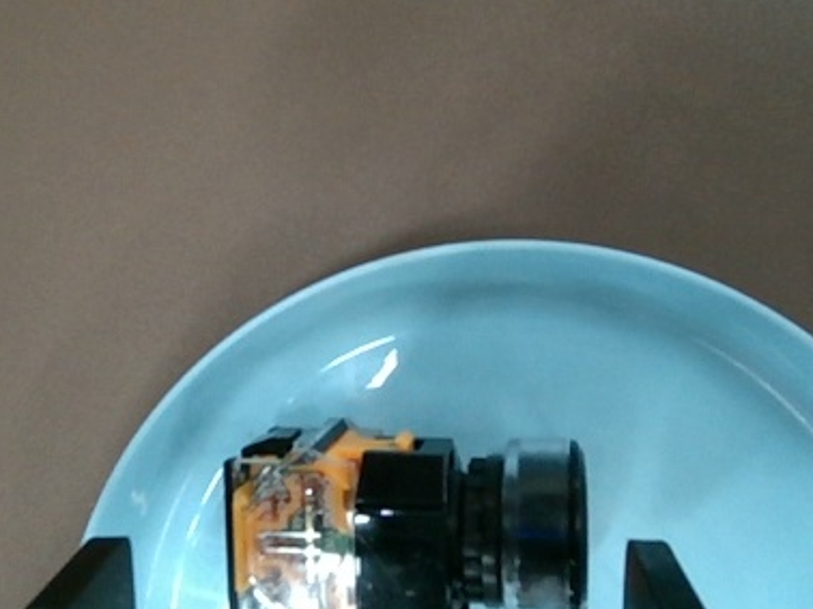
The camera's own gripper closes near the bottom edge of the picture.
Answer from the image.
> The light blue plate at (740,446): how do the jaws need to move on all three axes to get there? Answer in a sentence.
The move is 7.2 cm right, 2.8 cm up and 0.2 cm forward.
